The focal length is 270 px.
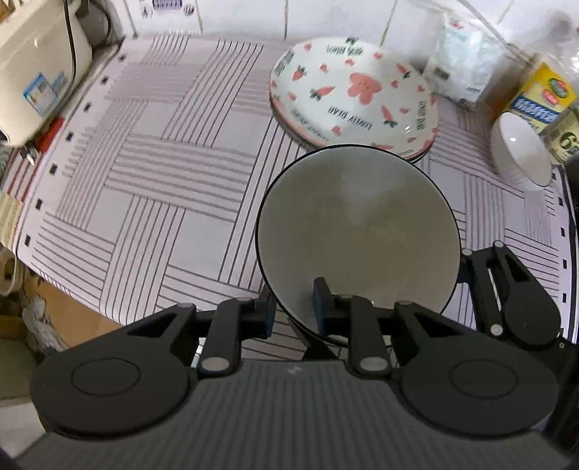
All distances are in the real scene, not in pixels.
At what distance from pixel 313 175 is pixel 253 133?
0.170 meters

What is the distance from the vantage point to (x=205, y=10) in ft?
1.067

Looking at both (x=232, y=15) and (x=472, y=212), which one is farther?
(x=232, y=15)

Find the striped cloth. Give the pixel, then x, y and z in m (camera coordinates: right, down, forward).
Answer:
[145, 188], at (-0.166, -0.038, 0.272)

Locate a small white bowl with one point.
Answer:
(521,152)

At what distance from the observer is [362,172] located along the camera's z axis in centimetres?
16.1

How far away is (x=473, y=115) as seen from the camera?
0.335 m

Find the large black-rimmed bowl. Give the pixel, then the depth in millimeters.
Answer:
(356, 231), 166 millimeters

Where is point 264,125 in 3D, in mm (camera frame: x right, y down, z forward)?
(-32, -114, 303)

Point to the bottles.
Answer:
(543,105)

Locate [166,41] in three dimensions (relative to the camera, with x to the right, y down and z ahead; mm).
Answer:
(-219, -315, 355)

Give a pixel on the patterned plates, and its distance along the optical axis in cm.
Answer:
[355, 94], 29.7 cm

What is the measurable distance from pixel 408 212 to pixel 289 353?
0.161 m

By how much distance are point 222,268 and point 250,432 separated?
0.218 m

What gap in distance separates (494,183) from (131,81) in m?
0.560

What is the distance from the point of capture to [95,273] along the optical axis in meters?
0.238

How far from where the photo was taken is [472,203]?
0.284 m

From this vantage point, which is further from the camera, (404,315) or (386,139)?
(386,139)

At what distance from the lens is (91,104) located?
12.33 inches

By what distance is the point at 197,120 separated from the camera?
30.3cm

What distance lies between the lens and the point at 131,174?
0.277 metres

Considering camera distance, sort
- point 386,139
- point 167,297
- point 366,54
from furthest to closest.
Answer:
point 366,54, point 386,139, point 167,297
